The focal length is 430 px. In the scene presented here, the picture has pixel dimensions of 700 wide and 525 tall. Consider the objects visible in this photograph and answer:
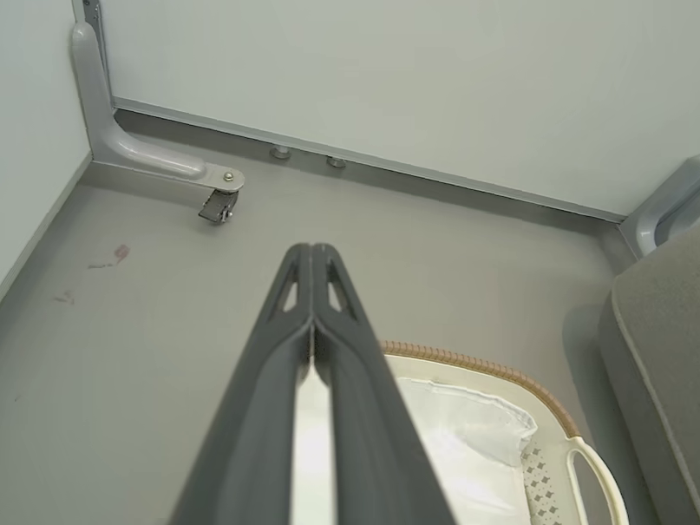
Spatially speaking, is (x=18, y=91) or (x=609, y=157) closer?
(x=18, y=91)

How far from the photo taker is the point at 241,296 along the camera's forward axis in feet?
1.843

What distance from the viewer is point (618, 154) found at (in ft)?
2.337

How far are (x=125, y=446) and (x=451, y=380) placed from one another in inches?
13.34

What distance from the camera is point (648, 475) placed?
53.5 centimetres

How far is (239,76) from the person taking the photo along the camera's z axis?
58.3 centimetres

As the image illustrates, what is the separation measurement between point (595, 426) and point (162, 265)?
2.045ft

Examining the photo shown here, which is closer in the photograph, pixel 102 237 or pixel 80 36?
pixel 80 36

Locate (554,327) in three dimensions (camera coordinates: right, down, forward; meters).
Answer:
(0.316, 0.100, 0.702)

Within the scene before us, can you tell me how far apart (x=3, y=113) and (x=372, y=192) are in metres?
0.560

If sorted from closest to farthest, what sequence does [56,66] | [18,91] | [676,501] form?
1. [18,91]
2. [56,66]
3. [676,501]

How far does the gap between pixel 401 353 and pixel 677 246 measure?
38.0 centimetres

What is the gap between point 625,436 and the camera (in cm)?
61.8

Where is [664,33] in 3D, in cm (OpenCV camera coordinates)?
(40.6, -29.6, 55.9)

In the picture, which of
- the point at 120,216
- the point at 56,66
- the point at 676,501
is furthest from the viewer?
the point at 120,216

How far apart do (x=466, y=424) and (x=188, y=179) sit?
1.491 ft

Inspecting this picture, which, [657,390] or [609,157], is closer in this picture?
[657,390]

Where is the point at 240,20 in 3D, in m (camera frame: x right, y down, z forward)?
(-0.141, -0.318, 0.521)

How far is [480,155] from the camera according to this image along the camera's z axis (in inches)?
27.85

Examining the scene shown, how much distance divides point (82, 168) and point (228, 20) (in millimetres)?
273

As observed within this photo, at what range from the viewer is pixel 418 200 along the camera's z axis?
794mm

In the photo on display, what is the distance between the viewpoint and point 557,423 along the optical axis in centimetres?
42.7

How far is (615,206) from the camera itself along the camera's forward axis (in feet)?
2.633
